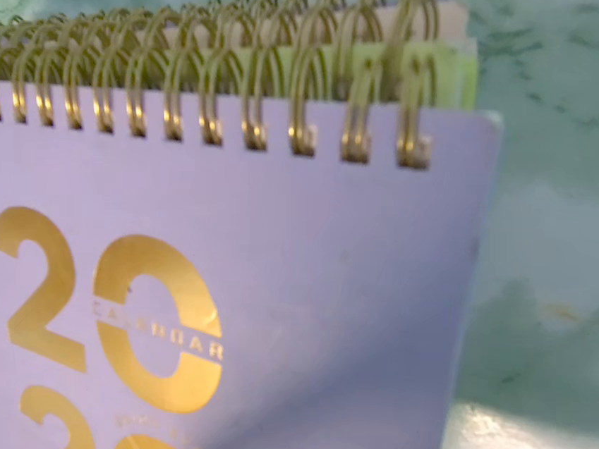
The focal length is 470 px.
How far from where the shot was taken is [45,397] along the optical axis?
11.5cm

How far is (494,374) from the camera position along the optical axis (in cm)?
11.8

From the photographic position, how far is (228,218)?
0.082 m

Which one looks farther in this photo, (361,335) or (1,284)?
(1,284)

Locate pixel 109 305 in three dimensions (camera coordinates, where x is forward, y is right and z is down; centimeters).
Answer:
(9.8, -4.1, 1.7)

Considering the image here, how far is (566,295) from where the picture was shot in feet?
0.364

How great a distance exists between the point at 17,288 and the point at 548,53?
0.426 feet

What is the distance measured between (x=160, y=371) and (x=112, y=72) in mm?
56

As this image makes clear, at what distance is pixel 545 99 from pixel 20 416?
0.491 ft

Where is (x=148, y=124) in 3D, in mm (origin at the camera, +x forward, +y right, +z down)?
(86, -27, -16)

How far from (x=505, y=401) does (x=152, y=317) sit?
88 mm

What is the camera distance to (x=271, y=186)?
0.078 metres

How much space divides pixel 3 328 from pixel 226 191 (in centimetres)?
8.0

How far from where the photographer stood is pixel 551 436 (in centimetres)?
11.4

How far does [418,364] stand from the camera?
7.3cm

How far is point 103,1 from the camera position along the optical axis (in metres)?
0.157

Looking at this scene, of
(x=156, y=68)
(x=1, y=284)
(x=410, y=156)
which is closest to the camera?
(x=410, y=156)

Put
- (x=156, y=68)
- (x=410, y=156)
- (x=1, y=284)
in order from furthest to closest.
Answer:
(x=1, y=284), (x=156, y=68), (x=410, y=156)

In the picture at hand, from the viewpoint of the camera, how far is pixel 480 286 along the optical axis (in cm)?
11.8

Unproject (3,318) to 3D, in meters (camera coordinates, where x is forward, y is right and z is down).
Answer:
(0.116, -0.077, 0.023)

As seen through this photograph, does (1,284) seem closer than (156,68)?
No
